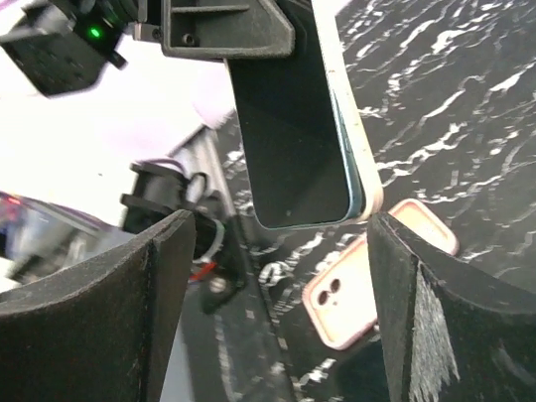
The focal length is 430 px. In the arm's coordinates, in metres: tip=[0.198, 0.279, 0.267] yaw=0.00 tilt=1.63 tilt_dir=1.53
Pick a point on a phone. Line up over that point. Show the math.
Phone: pixel (314, 177)
Going straight down, the gripper lands at: (503, 397)
Offset right in the image ≈ -0.005 m
Offset up in the image ≈ 0.047 m
Image right, in the arm's axes = (cos(yaw), sin(yaw)) = (cos(0.00), sin(0.00)) = (1.000, 0.000)
Image up, in the arm's axes = (-sin(yaw), cos(yaw)) = (0.000, 1.000)
Move = offset right · image right + offset up · image up = -0.005 · (1.000, 0.000) + 0.047 · (0.000, 1.000) = (-0.005, 0.047) m
New position = tip + move = (0.198, 0.279) + (-0.005, 0.047) = (0.193, 0.326) m
Distance to move = √((-0.005)² + 0.047²) = 0.047 m
Lined up already (within 0.02 m)? 0.047 ≥ 0.02, so no
